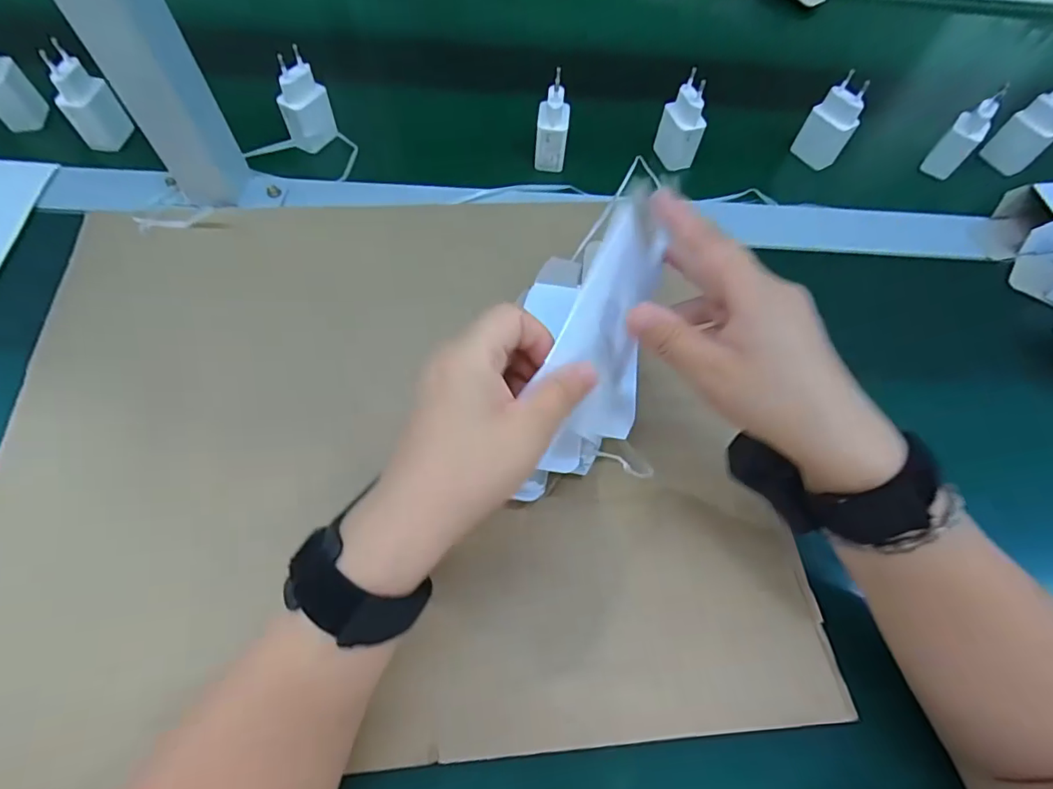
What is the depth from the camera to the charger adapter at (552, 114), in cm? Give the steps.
Opposite edges: (559, 67), (548, 172)
Actual span parallel to the image plane ≈ 9.6 cm
Span in pixels = √((559 − 548)² + (172 − 67)²) = 106 px
Focal length ≈ 520 px
Distance from the camera = focal length × actual span ÷ span in pixels = 520 × 9.6 ÷ 106 = 47.1 cm
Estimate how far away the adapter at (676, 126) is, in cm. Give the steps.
Opposite edges: (697, 69), (666, 170)
Actual span parallel to the image plane ≈ 9.8 cm
Span in pixels = √((697 − 666)² + (170 − 69)²) = 106 px
Distance from the camera = focal length × actual span ÷ span in pixels = 520 × 9.8 ÷ 106 = 48.1 cm
